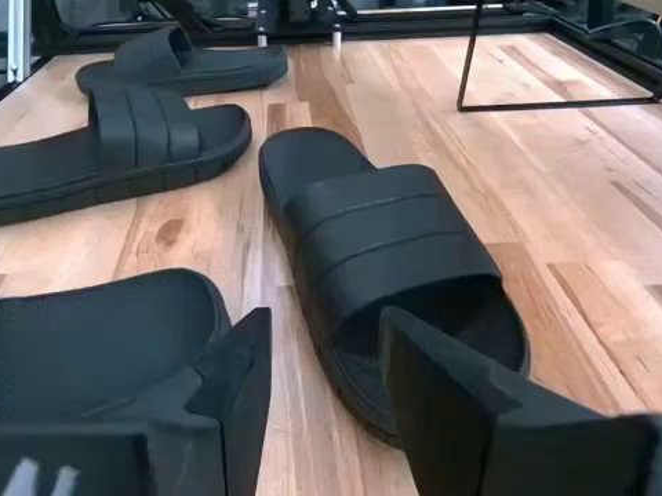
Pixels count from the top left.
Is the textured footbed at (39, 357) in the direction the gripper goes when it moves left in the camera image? yes
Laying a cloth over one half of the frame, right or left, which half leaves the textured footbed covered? left
